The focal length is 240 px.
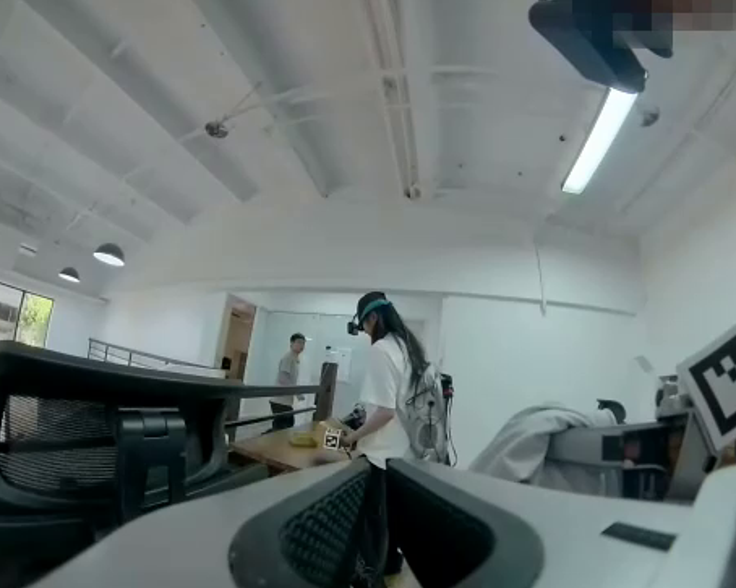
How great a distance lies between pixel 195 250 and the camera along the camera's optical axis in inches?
155.52

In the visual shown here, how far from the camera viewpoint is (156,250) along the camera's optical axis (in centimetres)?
433.7

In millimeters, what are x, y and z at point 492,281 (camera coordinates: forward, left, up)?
(2560, -1362, 171)

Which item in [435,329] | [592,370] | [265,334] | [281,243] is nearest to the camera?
[592,370]

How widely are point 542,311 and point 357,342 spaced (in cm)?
298.0

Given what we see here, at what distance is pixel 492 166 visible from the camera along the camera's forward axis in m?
2.512

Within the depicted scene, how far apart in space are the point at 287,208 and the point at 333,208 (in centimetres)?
75.7

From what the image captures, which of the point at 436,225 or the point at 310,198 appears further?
the point at 310,198

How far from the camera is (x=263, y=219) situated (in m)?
3.680

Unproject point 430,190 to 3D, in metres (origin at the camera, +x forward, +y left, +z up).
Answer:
(2.951, -0.757, 1.299)

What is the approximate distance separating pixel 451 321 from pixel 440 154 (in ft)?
6.091

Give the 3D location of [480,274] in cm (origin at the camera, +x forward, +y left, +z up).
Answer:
(261.6, -124.9, 24.1)

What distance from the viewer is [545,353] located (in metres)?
2.236

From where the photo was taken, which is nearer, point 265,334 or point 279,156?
point 279,156

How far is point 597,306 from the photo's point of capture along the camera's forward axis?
2.172 meters

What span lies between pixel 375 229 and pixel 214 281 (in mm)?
2629

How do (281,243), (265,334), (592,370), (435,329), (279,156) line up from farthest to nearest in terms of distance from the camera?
(265,334)
(435,329)
(281,243)
(279,156)
(592,370)

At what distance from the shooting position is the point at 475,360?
7.967 ft

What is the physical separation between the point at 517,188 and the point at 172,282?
5628 millimetres

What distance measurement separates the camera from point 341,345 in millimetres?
4392

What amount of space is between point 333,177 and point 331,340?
108.08 inches

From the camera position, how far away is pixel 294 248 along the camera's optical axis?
336.2 cm

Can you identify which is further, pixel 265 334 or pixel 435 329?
pixel 265 334
